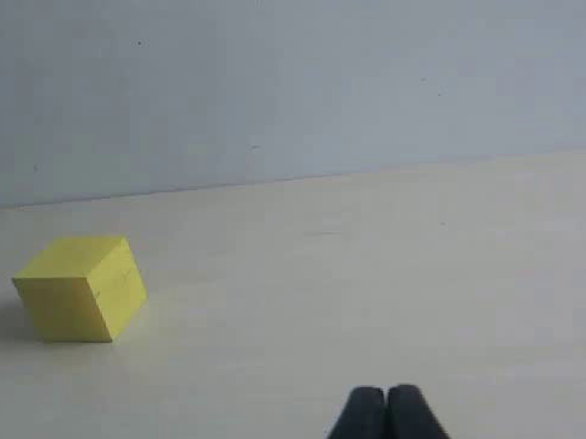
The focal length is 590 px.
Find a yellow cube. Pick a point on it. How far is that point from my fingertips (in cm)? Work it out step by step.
Where the fingertips would meet: at (385, 431), depth ≈ 12.0 cm
Yellow cube: at (83, 290), depth ≈ 42.9 cm
Forward = object depth - fingertip depth = 42.9 - 12.0 = 30.9 cm
Right of the fingertips ≈ -21.3 cm
Down from the fingertips ≈ -1.6 cm
Total distance = sqrt(forward^2 + right^2 + down^2) = sqrt(30.9^2 + (-21.3)^2 + (-1.6)^2) = 37.6 cm
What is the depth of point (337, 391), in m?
0.389
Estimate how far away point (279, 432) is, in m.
0.364
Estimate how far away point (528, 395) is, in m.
0.372
